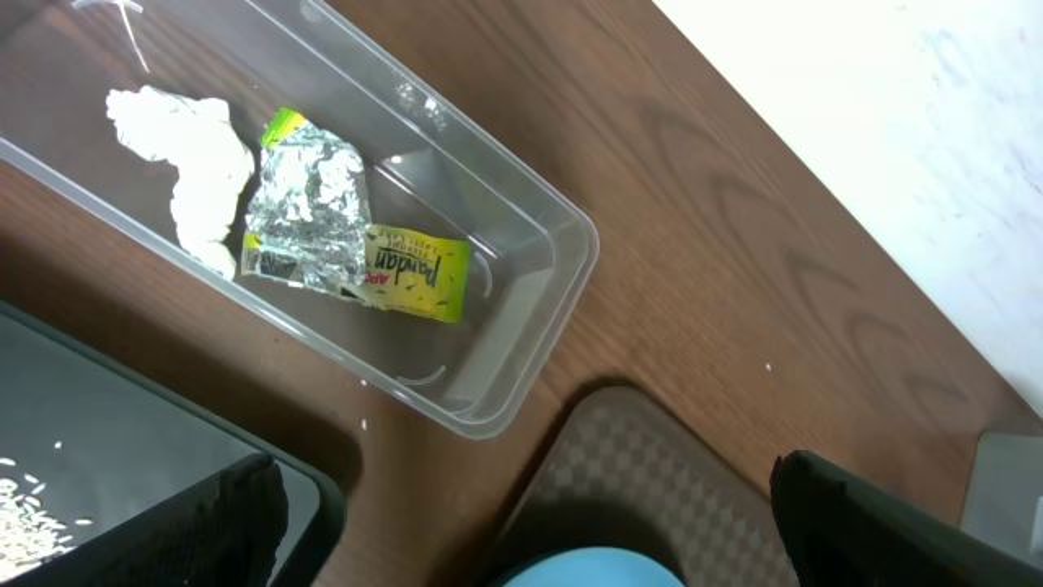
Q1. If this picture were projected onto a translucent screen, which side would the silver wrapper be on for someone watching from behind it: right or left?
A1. right

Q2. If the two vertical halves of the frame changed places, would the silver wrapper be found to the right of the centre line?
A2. yes

